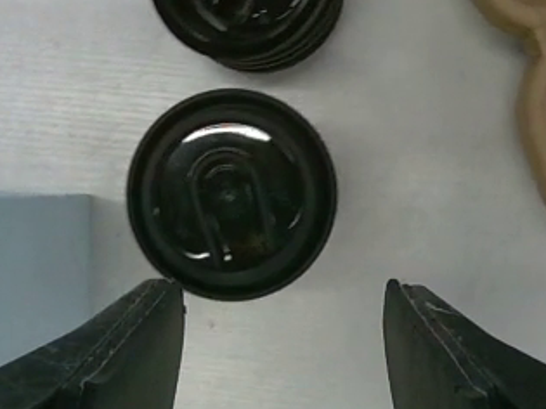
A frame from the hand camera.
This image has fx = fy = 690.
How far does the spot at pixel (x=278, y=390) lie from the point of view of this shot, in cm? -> Approximately 38.3 centimeters.
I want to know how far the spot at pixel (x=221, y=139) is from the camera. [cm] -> Approximately 27.5 centimeters.
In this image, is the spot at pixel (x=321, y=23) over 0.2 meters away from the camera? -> Yes
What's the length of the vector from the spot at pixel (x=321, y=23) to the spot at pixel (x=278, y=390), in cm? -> 20.1 centimeters
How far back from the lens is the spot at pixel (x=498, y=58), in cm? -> The spot at pixel (x=498, y=58) sits about 36.9 centimeters away.
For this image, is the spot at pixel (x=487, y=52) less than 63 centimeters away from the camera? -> Yes
